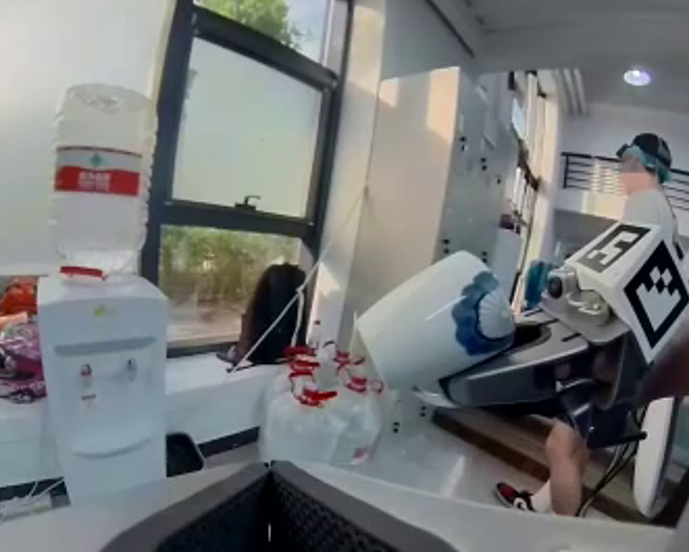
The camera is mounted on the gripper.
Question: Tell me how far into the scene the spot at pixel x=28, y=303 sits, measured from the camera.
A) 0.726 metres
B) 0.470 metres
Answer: A) 0.726 metres

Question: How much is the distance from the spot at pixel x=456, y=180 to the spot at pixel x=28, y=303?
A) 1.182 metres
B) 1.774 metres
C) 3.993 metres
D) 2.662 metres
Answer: B) 1.774 metres

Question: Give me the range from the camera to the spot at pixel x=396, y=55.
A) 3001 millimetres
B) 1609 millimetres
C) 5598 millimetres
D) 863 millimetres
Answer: B) 1609 millimetres

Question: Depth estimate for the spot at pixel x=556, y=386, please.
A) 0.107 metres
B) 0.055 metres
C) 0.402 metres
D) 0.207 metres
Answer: D) 0.207 metres

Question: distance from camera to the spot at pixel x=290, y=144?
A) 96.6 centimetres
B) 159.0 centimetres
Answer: B) 159.0 centimetres

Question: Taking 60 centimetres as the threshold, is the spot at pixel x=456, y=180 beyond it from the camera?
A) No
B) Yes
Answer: B) Yes

